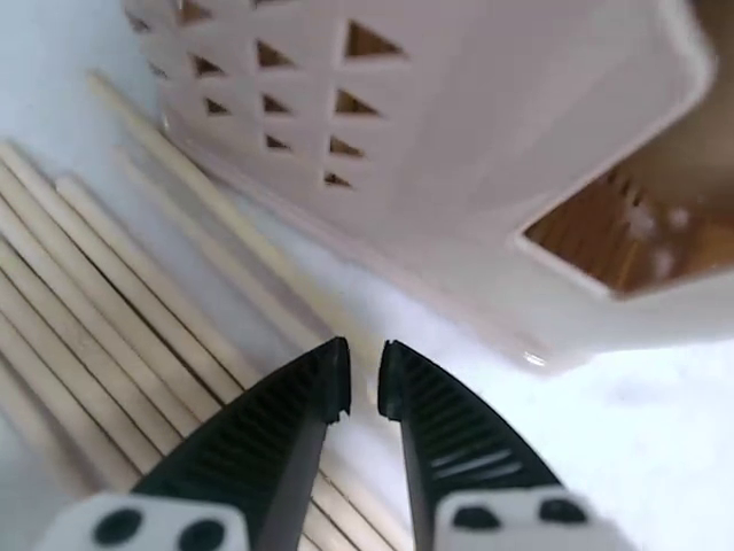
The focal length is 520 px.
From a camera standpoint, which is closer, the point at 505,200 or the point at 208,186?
the point at 505,200

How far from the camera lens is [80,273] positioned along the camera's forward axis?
0.462ft

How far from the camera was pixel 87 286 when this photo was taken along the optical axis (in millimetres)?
140

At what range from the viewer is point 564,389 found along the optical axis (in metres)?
0.154

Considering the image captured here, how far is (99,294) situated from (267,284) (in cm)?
4.4

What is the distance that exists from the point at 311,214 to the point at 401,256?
30mm

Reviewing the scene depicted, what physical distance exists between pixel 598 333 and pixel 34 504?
142mm

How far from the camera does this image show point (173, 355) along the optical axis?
0.139 metres

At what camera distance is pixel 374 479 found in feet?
0.455

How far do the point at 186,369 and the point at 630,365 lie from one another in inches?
5.13

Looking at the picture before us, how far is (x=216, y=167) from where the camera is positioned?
15.1cm

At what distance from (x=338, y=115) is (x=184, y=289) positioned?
0.246ft

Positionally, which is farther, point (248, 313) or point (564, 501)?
point (248, 313)

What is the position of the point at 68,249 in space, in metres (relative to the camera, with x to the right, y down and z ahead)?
(-0.085, -0.007, 0.142)

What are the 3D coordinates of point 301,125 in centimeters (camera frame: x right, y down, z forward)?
(-1.6, -3.1, 10.7)

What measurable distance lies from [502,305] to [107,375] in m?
0.106

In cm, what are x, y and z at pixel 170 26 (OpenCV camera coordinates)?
(-4.0, -4.8, 9.9)

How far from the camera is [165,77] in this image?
0.396ft

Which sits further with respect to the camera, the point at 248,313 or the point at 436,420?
the point at 248,313

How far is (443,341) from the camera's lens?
0.501ft

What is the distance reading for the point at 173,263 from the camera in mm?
145
